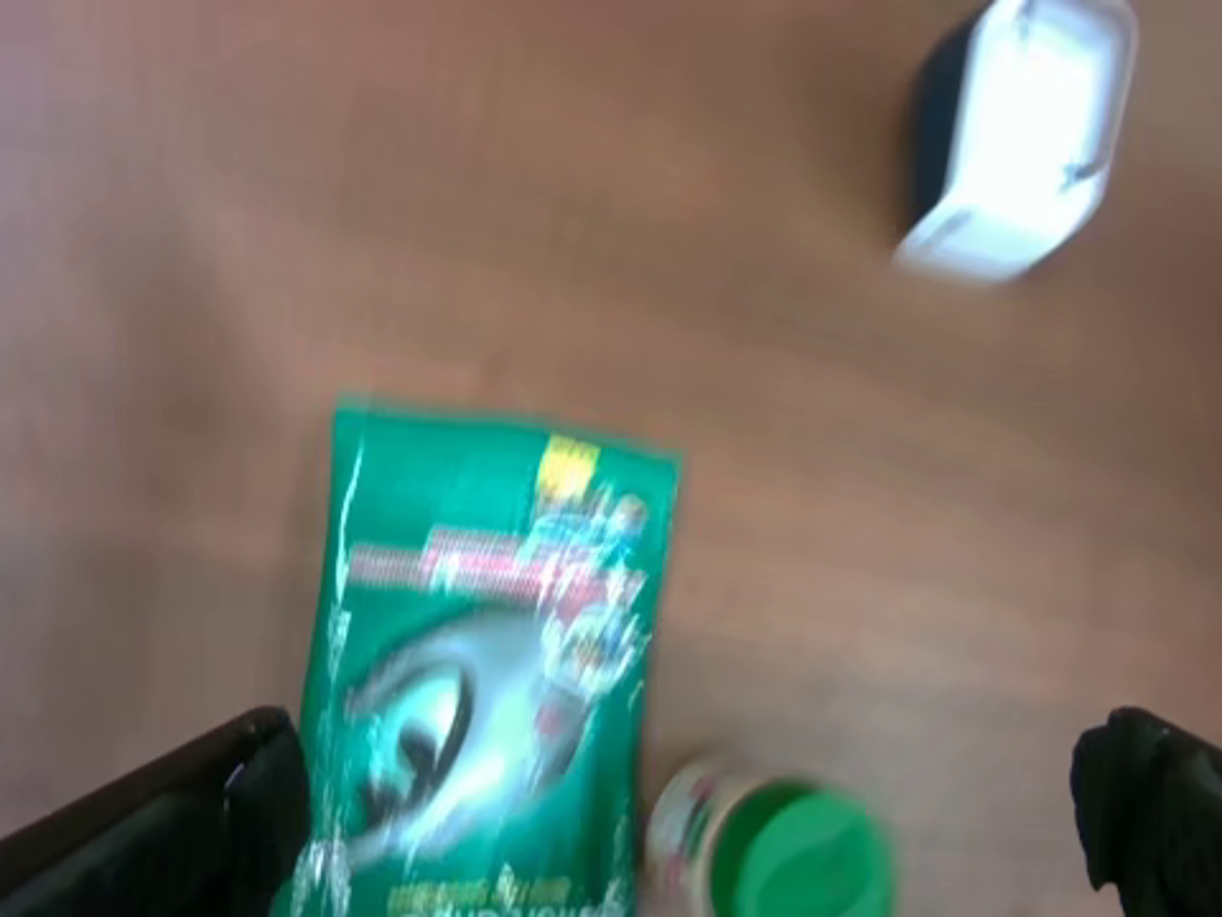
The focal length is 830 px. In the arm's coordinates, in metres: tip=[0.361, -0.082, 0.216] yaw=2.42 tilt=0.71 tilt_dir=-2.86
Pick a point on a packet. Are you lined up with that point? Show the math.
Packet: pixel (495, 551)
Spot straight below the gripper: (444, 622)
Offset right in the picture ≈ 0.016 m
Offset up in the picture ≈ 0.025 m
Picture right, in the arm's axes = (cos(yaw), sin(yaw)) = (cos(2.42), sin(2.42)) = (-0.751, 0.661)
Picture up, in the arm's axes = (-sin(yaw), cos(yaw)) = (-0.661, -0.751)
Move = offset right × picture right + offset up × picture up = 0.016 × (-0.751, 0.661) + 0.025 × (-0.661, -0.751) = (-0.029, -0.008) m
New position = tip + move = (0.361, -0.082) + (-0.029, -0.008) = (0.332, -0.090) m
Length of the move = √((-0.029)² + (-0.008)²) = 0.030 m
Lined up (within 0.02 m)? 0.030 ≥ 0.02, so no
